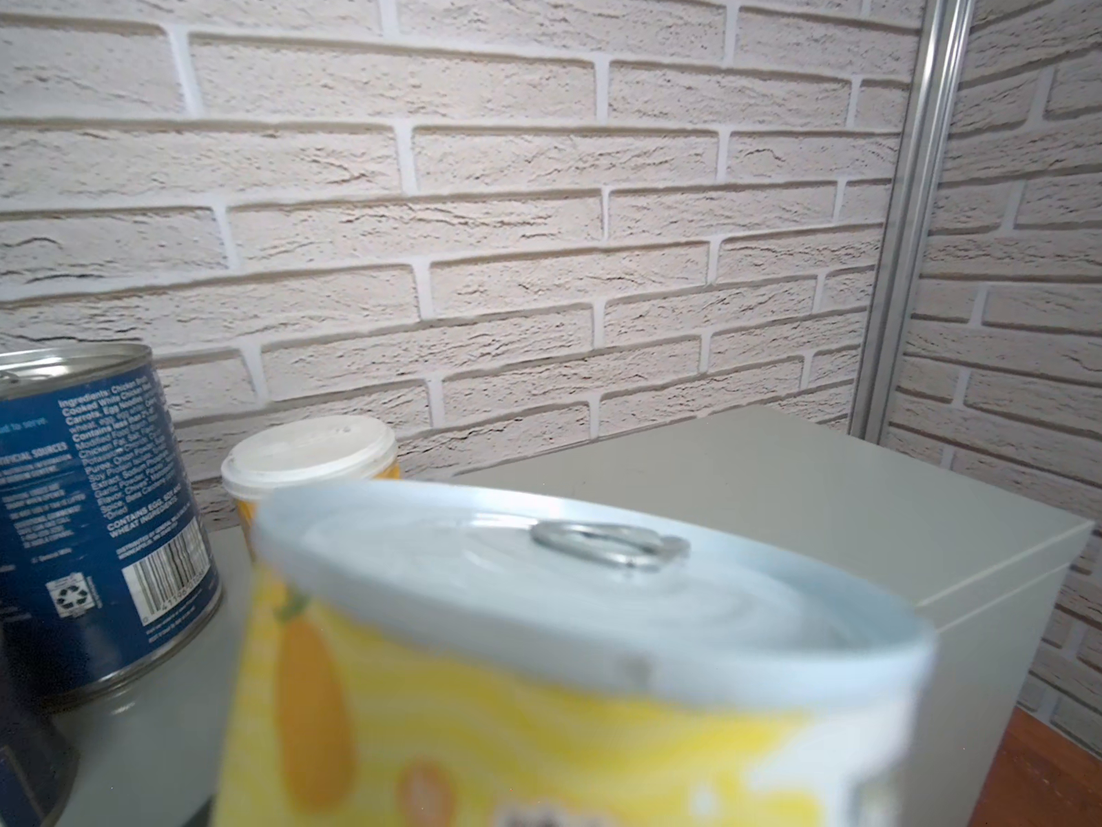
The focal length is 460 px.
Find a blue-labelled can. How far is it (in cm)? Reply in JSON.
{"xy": [38, 437], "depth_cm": 14.9}
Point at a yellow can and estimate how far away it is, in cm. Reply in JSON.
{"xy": [640, 699], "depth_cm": 7.3}
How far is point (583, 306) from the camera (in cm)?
45.9
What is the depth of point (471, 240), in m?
0.397
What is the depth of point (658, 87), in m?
0.419
